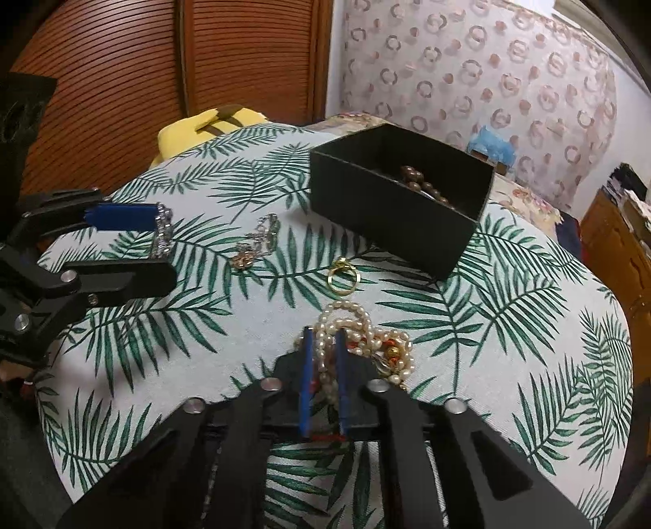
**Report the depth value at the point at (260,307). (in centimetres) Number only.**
14.8

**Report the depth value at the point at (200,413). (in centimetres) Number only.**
6.1

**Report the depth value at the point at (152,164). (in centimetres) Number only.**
49.7

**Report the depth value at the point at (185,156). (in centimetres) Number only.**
30.3

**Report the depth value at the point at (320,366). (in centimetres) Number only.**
11.6

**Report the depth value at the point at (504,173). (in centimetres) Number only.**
131.6

